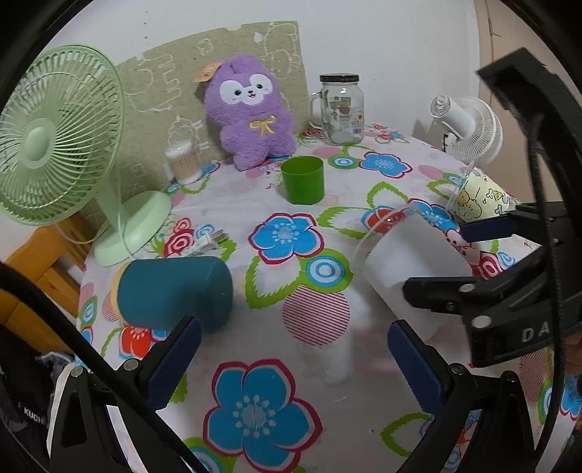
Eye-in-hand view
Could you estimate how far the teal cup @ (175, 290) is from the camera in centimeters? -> 15.1 cm
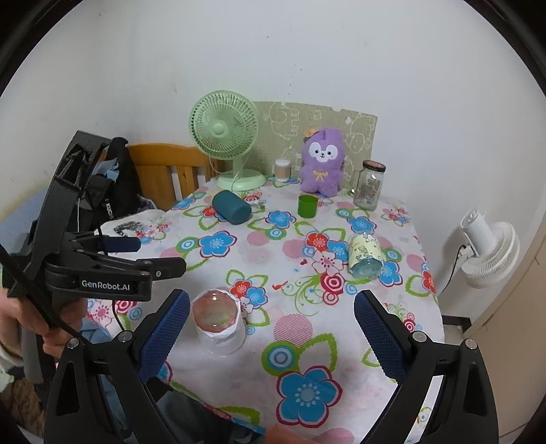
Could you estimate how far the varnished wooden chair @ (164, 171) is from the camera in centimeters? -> 90.1 cm
